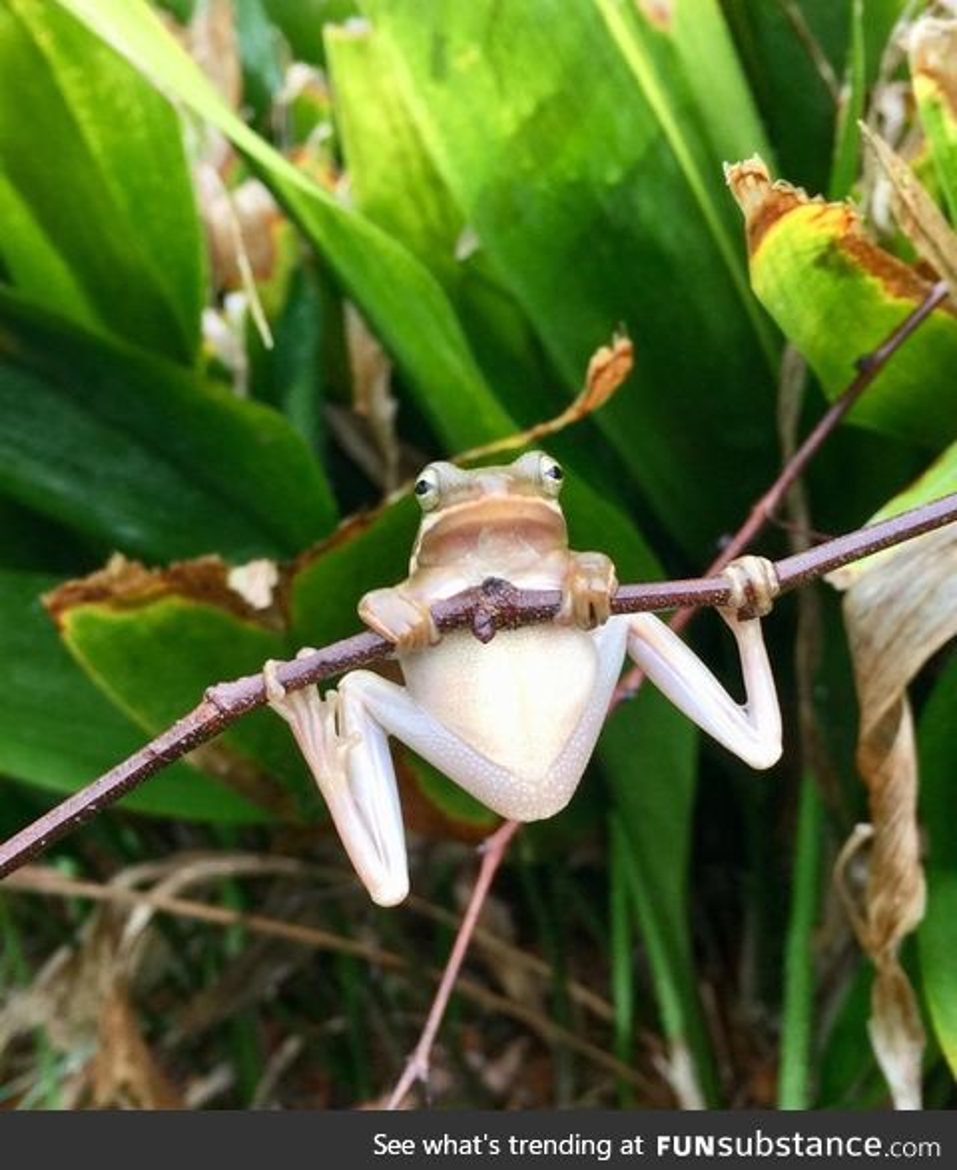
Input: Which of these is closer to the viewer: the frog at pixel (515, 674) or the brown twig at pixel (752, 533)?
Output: The frog.
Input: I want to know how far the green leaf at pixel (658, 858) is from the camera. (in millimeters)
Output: 367 millimeters.
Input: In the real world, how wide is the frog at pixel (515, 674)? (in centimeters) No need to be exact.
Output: 6 centimeters.
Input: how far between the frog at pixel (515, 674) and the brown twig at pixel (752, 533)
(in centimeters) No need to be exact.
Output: 7 centimeters.
